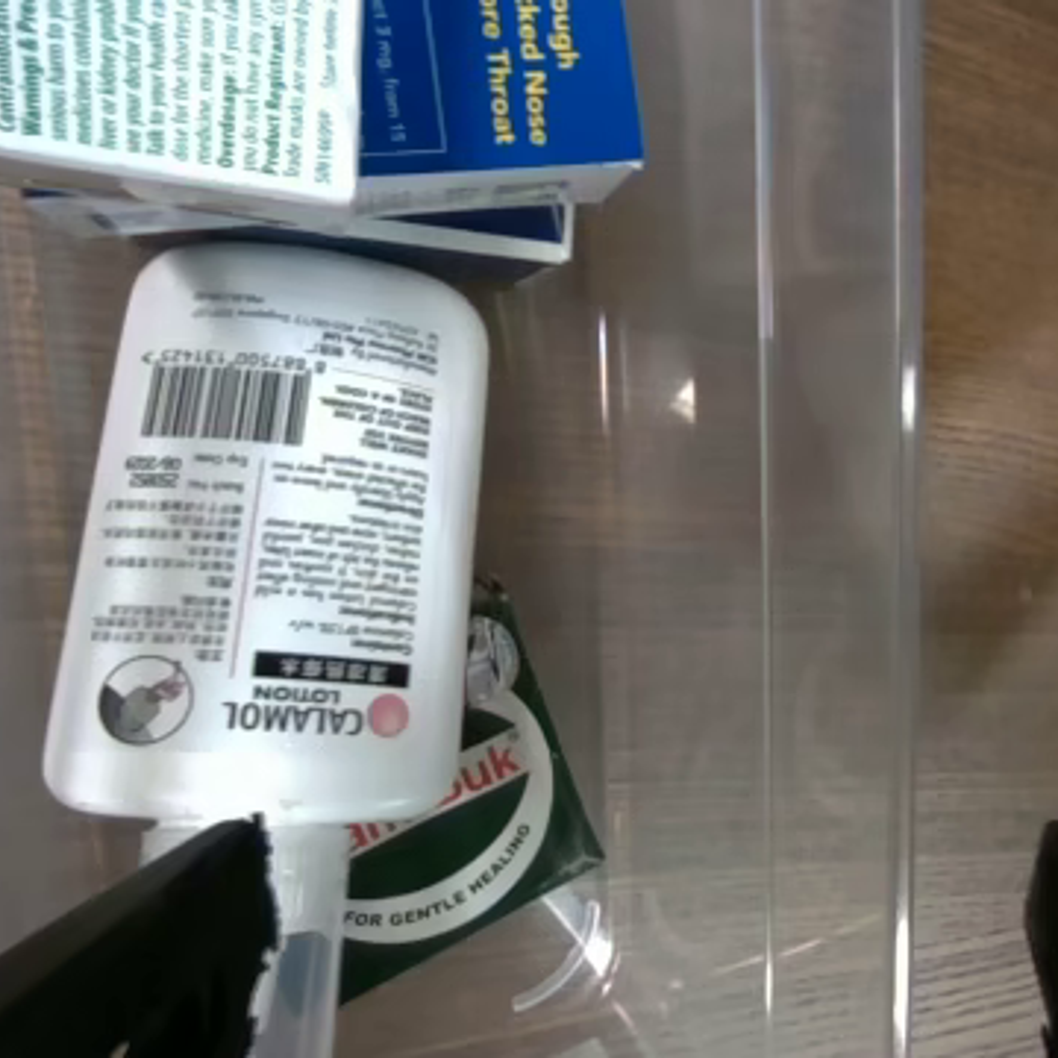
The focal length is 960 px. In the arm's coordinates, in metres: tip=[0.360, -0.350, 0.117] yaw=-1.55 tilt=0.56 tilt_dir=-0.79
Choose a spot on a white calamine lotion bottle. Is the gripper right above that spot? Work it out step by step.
White calamine lotion bottle: pixel (274, 530)
Going straight down, the gripper lands at: (470, 692)
Gap right in the image ≈ -0.030 m
Gap up in the image ≈ 0.029 m
Image right, in the arm's axes = (cos(yaw), sin(yaw)) = (cos(-1.55), sin(-1.55)) = (0.021, -1.000)
Image up, in the arm's axes = (-sin(yaw), cos(yaw)) = (1.000, 0.021)
Move = gap right × image right + gap up × image up = -0.030 × (0.021, -1.000) + 0.029 × (1.000, 0.021) = (0.028, 0.031) m
Target = tip + move = (0.360, -0.350) + (0.028, 0.031) = (0.388, -0.319) m
Distance to move = √(0.028² + 0.031²) = 0.042 m
Lined up (within 0.02 m)? 0.042 ≥ 0.02, so no
